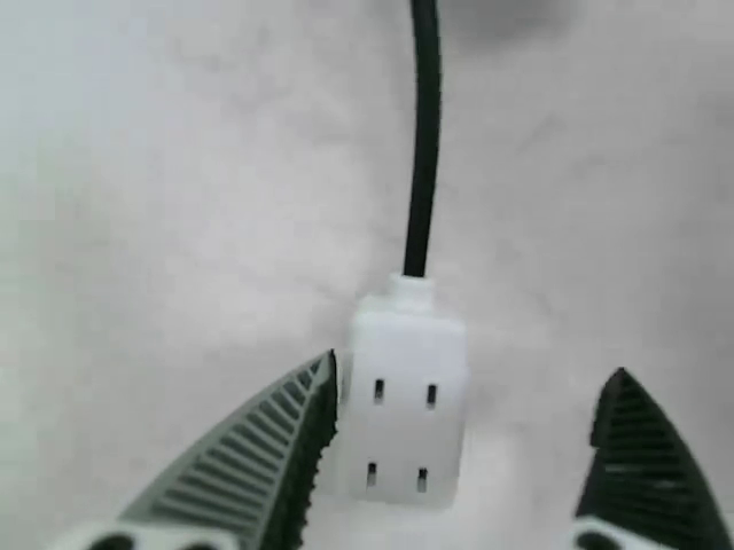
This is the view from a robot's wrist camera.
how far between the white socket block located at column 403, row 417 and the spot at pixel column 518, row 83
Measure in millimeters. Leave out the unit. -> 83
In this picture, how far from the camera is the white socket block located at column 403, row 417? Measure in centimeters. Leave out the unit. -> 11.9
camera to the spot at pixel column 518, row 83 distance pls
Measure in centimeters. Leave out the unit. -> 12.4
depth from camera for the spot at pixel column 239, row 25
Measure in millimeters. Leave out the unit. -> 132
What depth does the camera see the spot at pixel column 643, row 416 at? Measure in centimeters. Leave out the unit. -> 10.0
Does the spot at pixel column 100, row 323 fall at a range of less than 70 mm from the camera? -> No
